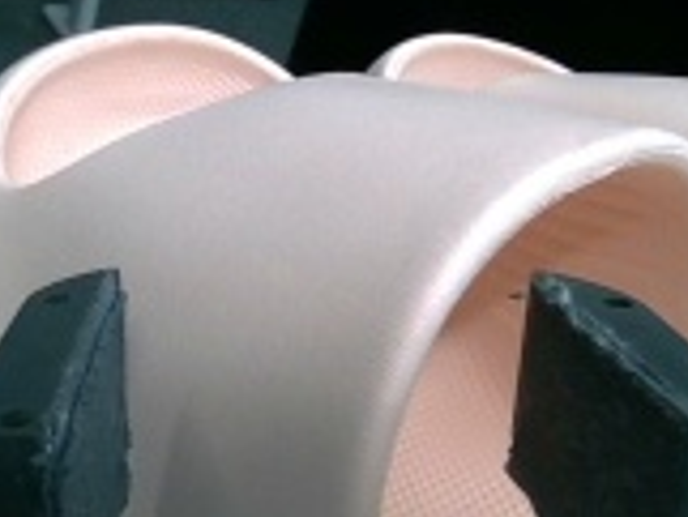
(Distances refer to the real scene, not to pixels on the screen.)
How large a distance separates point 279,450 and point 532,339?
32mm

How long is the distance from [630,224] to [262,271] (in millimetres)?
70

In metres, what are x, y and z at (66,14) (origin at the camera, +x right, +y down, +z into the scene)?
(-0.638, -0.558, 2.080)

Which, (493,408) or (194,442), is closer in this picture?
(194,442)

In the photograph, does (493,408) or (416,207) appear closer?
(416,207)

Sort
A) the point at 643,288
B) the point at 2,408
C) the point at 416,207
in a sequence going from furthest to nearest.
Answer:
the point at 643,288 > the point at 416,207 > the point at 2,408

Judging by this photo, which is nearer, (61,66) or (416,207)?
(416,207)

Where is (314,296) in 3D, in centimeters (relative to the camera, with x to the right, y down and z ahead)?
(-0.3, 0.4, 8.9)

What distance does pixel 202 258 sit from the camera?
100 mm

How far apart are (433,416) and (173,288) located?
0.304ft

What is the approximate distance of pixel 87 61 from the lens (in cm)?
19.1

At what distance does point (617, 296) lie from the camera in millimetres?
98

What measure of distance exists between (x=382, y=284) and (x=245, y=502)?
0.024 m

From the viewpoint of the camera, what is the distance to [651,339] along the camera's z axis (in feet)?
0.291

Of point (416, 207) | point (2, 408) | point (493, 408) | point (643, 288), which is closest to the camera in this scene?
point (2, 408)

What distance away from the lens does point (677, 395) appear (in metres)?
0.079

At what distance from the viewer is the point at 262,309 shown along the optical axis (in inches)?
3.60

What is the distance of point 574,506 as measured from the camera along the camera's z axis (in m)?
0.091

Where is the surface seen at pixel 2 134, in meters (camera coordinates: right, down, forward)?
(-0.062, -0.023, 0.163)

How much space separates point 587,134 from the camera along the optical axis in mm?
99

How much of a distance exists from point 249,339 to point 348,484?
0.73 inches

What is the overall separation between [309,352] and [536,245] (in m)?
0.093

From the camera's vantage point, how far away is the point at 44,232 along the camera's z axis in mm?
133
